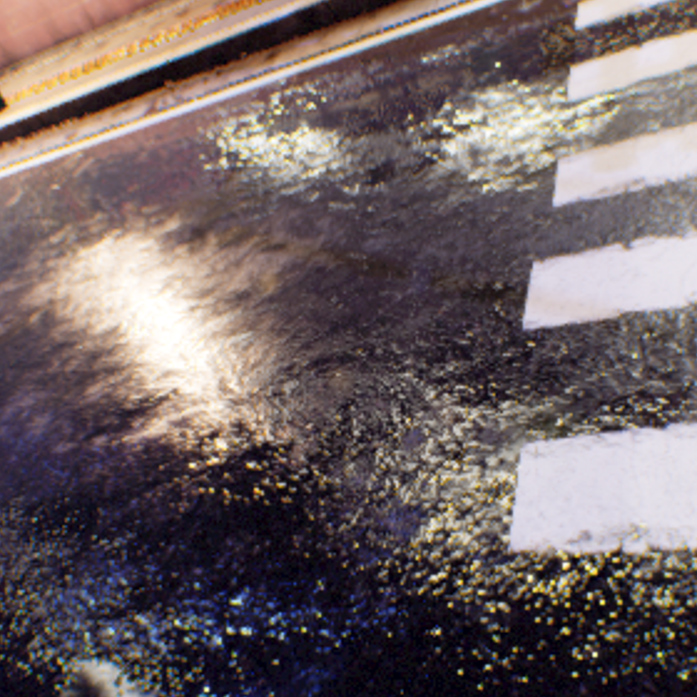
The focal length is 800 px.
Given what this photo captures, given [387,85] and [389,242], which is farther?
[387,85]

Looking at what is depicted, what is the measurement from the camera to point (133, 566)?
92.7 inches

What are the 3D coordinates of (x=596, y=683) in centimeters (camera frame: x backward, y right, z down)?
(-150, 49, 66)

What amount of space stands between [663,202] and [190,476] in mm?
1768

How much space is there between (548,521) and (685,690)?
50 cm

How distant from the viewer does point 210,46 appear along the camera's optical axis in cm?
600

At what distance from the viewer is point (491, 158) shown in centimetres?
331

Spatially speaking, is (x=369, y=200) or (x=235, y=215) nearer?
(x=369, y=200)

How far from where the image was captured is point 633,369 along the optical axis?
208cm

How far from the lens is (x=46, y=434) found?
317cm

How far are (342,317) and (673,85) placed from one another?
5.24 ft

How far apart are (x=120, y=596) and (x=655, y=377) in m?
1.60

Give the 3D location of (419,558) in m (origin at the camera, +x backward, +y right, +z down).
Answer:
(-1.92, 0.18, 0.52)

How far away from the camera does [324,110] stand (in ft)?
15.0

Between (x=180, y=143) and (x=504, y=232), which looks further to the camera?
(x=180, y=143)

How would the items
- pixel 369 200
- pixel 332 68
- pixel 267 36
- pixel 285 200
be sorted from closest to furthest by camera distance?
1. pixel 369 200
2. pixel 285 200
3. pixel 332 68
4. pixel 267 36

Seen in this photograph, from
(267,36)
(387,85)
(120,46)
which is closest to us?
(387,85)

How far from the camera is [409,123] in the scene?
3.94 m

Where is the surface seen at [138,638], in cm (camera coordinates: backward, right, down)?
(-212, -56, 78)

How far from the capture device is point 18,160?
6.73 m

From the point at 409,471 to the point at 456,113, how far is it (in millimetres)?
2206

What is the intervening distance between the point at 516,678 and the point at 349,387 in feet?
3.84

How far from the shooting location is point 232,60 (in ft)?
19.8
